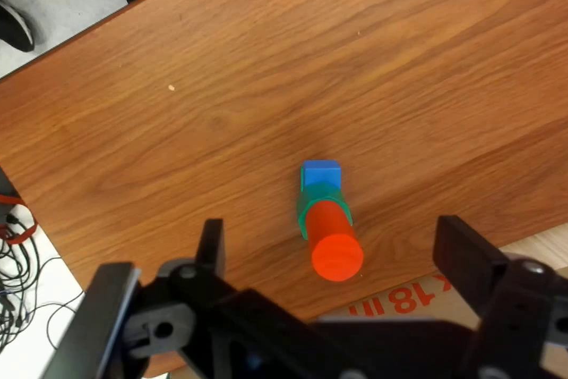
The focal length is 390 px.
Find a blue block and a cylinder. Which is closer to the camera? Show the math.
Blue block: pixel (320, 170), depth ≈ 31.7 cm
Cylinder: pixel (337, 254), depth ≈ 23.3 cm
Compare the depths: 23.3 < 31.7
Answer: cylinder
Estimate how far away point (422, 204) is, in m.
0.363
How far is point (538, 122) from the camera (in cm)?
33.8
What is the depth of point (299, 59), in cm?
33.5
